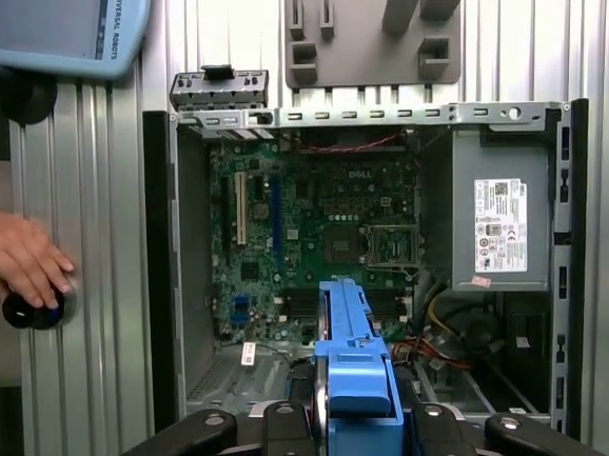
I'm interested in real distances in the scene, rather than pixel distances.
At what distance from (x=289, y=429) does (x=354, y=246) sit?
0.40m

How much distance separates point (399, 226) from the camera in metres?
0.47

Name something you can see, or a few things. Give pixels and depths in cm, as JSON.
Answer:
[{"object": "disk", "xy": [357, 372], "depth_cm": 12.2}, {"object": "teach pendant", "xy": [62, 14], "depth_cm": 49.4}]

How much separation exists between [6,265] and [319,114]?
16.33 inches

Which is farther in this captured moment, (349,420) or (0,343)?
(0,343)

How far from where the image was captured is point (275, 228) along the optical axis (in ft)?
1.62

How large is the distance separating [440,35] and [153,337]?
17.58 inches

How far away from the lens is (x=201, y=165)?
46.8cm

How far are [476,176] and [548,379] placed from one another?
0.18m

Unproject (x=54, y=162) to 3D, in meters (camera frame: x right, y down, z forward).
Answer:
(-0.322, -0.084, 0.540)

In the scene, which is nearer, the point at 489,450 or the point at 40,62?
the point at 489,450

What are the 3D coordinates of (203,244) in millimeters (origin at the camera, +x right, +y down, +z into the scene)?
(-114, 19, 477)

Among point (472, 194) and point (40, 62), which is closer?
point (472, 194)

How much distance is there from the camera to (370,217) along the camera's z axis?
486mm

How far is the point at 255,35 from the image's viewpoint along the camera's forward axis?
50.6 centimetres

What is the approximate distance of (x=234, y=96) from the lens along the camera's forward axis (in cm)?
38.1

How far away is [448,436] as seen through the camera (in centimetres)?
9.8

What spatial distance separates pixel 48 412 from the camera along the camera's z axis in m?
0.56
